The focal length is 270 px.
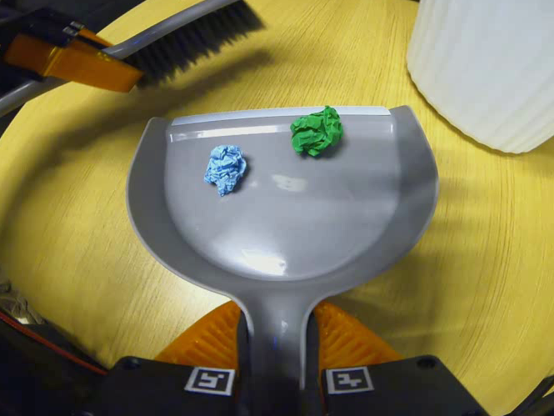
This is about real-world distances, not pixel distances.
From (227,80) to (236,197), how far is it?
0.145 m

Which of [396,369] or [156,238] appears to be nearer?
[396,369]

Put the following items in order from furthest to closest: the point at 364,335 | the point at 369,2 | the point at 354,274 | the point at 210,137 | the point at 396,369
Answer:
the point at 369,2
the point at 210,137
the point at 354,274
the point at 364,335
the point at 396,369

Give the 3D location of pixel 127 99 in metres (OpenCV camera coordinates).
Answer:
(-0.173, -0.137, 0.246)

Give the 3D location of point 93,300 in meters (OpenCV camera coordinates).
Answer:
(-0.159, 0.095, 0.179)

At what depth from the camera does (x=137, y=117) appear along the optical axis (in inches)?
9.16

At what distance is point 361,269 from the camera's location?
5.46 inches

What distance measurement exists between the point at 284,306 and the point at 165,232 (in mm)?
93

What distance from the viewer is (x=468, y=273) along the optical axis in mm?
146

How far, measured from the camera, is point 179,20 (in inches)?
6.13

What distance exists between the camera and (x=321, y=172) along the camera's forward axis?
17.7 cm

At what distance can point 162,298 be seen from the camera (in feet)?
0.574

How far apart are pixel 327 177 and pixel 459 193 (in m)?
0.103

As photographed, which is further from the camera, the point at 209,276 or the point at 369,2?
the point at 369,2

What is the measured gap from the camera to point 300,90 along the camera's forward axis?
0.705ft

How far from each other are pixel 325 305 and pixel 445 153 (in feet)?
0.521

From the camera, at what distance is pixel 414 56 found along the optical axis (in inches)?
7.02

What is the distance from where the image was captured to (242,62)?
0.238 meters

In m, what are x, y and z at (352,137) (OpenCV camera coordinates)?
(0.055, -0.057, 0.180)

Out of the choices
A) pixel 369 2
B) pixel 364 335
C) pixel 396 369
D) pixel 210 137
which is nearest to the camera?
pixel 396 369

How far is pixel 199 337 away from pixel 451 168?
0.207m

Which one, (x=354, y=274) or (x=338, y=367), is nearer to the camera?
(x=338, y=367)

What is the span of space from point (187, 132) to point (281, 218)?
10.7 cm
